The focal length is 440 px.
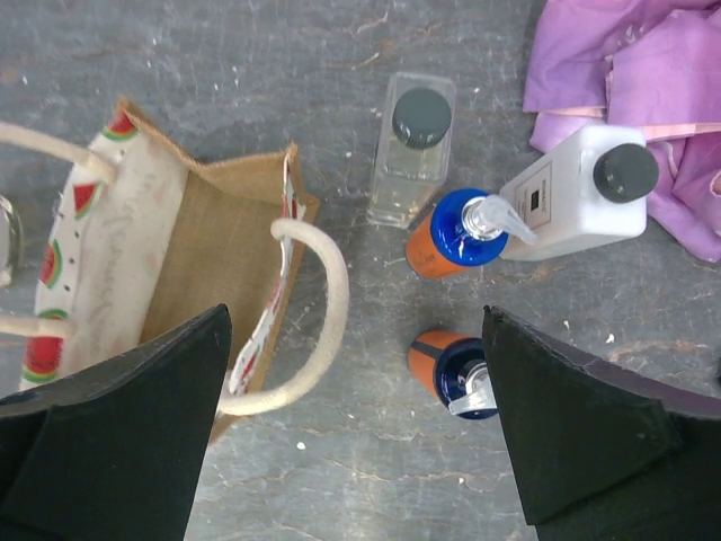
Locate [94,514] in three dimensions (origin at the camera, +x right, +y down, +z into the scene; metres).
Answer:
(-0.046, 0.042, 0.076)

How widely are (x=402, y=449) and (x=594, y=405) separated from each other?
14.74 inches

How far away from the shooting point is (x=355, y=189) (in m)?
0.444

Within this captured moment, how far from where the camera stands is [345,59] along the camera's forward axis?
45.5cm

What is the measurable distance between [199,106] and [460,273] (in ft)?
1.026

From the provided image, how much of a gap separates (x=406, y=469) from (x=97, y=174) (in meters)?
0.363

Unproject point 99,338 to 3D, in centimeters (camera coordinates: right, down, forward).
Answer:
(-20.4, 5.2, 34.2)

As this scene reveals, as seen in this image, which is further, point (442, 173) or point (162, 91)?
point (162, 91)

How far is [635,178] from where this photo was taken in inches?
10.48

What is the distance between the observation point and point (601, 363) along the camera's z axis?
3.79 inches

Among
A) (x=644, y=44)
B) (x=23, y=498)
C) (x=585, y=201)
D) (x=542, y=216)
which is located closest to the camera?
(x=23, y=498)

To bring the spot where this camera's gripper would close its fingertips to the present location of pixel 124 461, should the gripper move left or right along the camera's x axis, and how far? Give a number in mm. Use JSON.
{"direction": "left", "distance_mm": 43}

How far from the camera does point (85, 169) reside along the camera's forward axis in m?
0.287

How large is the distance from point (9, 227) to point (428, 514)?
482 mm

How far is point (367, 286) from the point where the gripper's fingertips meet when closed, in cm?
28.7

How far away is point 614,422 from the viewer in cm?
7.3

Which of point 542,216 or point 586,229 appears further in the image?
point 542,216

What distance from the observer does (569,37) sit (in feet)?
1.382

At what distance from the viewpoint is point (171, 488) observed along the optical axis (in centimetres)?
10.4

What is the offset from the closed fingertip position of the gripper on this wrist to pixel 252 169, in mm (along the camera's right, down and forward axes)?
(-71, -86, 149)

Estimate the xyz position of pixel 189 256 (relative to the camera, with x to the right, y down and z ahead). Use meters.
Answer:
(-0.166, -0.015, 0.428)

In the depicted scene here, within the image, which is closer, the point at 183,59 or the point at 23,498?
the point at 23,498

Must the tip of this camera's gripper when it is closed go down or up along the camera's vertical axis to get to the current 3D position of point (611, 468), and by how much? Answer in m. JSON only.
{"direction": "down", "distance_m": 0.017}

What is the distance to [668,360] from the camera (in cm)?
44.3

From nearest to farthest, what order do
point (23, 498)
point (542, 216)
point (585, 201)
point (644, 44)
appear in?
point (23, 498) → point (585, 201) → point (542, 216) → point (644, 44)
